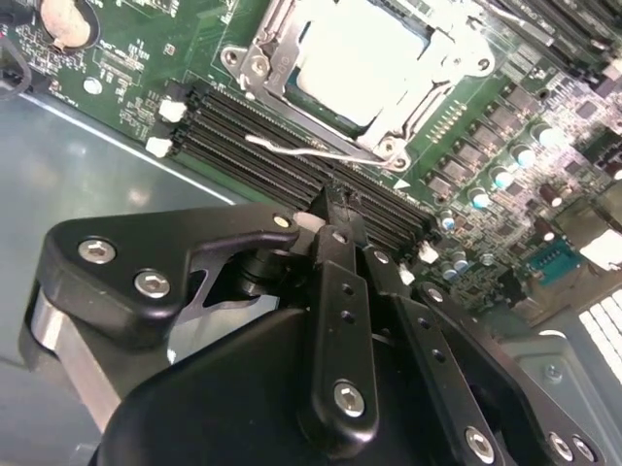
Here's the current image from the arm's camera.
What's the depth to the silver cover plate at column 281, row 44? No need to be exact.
16 centimetres
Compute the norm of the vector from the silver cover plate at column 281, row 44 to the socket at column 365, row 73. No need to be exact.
4 centimetres
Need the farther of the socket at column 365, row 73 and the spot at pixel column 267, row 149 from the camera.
the spot at pixel column 267, row 149
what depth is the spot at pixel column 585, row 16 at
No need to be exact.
15 centimetres
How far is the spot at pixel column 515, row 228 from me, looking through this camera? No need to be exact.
21 centimetres
